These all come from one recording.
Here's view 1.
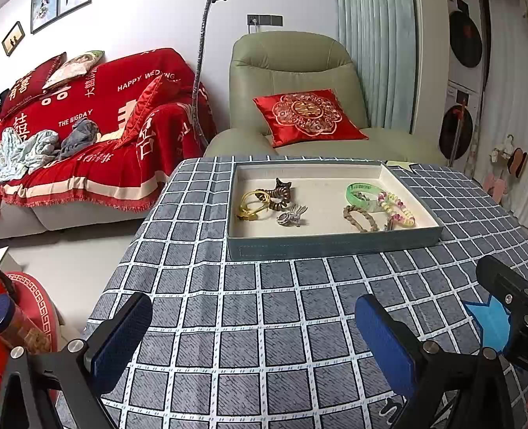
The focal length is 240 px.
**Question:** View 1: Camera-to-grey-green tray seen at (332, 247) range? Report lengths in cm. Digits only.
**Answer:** 26.7

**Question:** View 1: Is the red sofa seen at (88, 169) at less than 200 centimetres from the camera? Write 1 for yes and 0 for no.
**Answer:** 1

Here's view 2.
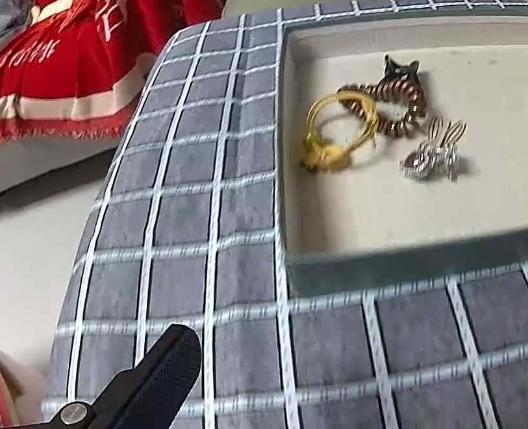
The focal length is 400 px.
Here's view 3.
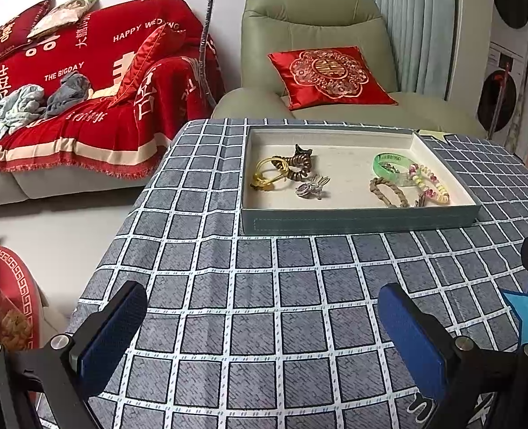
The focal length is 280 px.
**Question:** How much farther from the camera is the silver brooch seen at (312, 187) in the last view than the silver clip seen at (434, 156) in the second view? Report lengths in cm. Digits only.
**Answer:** 12.7

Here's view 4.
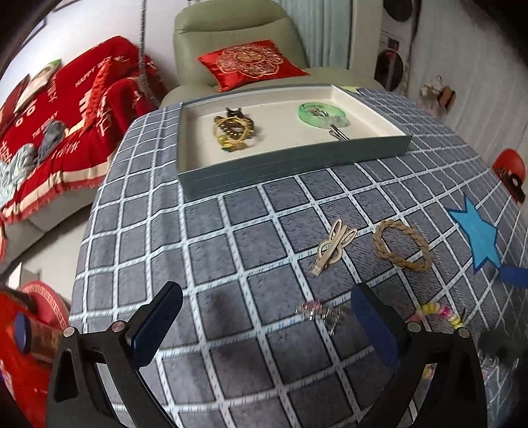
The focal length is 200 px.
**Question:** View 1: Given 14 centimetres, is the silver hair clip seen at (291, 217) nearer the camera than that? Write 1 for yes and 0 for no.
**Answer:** 0

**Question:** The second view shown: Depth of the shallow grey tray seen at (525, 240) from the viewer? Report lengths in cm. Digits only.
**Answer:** 14.2

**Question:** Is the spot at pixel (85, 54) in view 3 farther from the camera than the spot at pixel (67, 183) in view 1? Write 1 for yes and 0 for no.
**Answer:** 1

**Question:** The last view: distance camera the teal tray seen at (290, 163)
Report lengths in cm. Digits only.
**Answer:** 18.6

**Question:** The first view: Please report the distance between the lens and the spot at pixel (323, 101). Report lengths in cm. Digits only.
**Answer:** 102.8

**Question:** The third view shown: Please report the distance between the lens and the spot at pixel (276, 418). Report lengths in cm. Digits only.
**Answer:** 14.7

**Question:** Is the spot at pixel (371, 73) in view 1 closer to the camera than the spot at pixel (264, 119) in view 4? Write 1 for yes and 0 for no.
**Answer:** 0

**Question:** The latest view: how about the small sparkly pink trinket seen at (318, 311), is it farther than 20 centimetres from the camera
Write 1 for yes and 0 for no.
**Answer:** 0

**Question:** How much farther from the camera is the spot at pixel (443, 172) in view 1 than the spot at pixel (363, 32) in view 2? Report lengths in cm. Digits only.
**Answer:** 22.6

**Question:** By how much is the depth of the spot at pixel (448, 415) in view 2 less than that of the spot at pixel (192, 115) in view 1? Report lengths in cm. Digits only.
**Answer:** 73.7

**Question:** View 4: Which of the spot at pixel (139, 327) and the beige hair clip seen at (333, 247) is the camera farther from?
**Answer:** beige hair clip seen at (333, 247)

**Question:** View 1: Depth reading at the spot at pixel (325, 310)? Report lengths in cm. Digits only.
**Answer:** 21.5

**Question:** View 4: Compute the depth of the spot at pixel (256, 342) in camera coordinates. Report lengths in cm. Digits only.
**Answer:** 11.4

